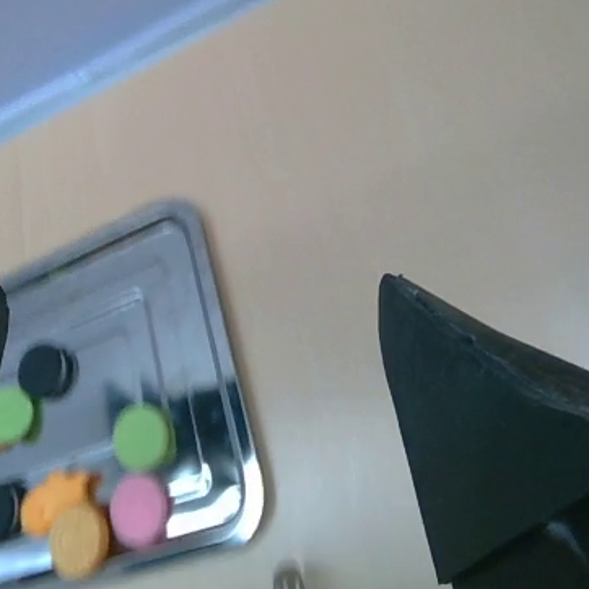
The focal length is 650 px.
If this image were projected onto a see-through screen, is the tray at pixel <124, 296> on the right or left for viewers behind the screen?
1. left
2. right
2
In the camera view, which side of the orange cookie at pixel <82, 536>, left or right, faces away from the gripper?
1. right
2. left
2
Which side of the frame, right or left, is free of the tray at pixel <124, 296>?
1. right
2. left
1
